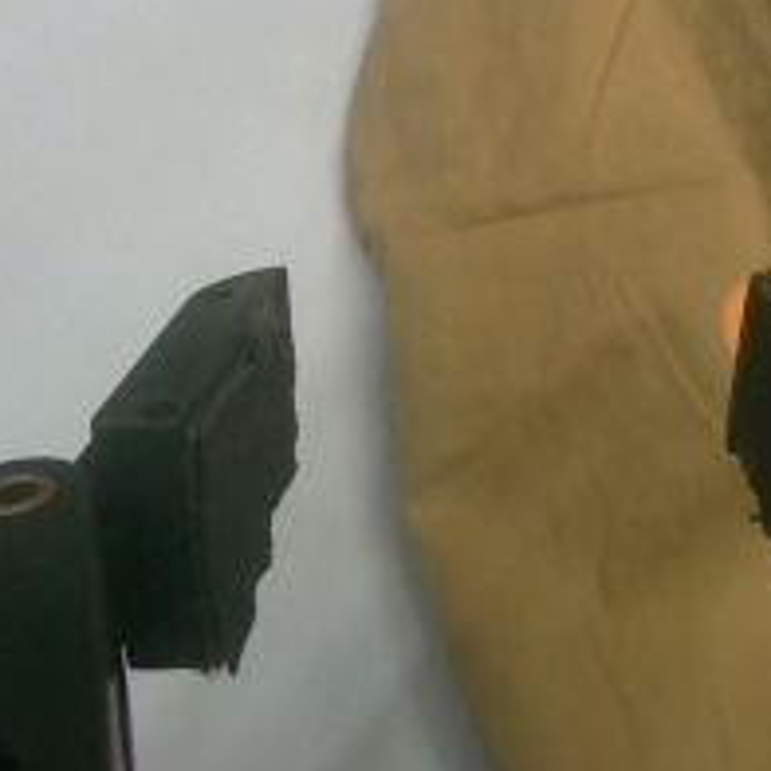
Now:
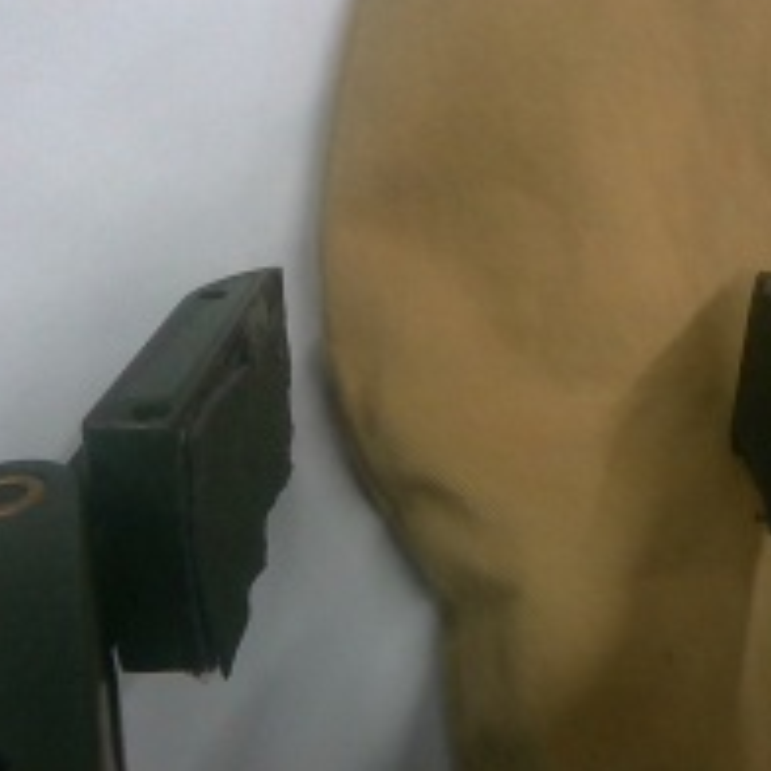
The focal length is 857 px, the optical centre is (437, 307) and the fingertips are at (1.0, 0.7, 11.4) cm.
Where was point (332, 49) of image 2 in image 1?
[357, 67]
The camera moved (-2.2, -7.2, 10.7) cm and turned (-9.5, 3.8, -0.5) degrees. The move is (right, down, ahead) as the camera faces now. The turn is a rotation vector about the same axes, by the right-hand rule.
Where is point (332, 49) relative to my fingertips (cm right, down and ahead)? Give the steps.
In image 1: (357, 67)
Lens distortion: small
Corrected for the turn = (357, 67) rotated by (9.5, -3.8, 0.5) degrees = (295, -99)
Shift in y = -99 - 49 = -148 px
Pixels from centre = -99 - 307 = -406 px
Depth = (focal length * move down - pixels from centre * move ahead) / shift = (857 * (-7.2) - (-406) * 10.7) / (-148) = (-6170.4 - (-4344.2)) / (-148) = -1826.2 / (-148) = 12.3 cm
Right of the camera = (x - centre x) * depth / focal length = (332 - 437) * 12.3 / 857 = -1.5 cm
Down from the camera = (y - centre y) * depth / focal length = (49 - 307) * 12.3 / 857 = -3.7 cm
From the fingertips = (right, down, depth) - fingertips = (-1.5, -3.7, 12.3) - (1.0, 0.7, 11.4) = (-2.5, -4.4, 0.9) cm
Between the fingers? no
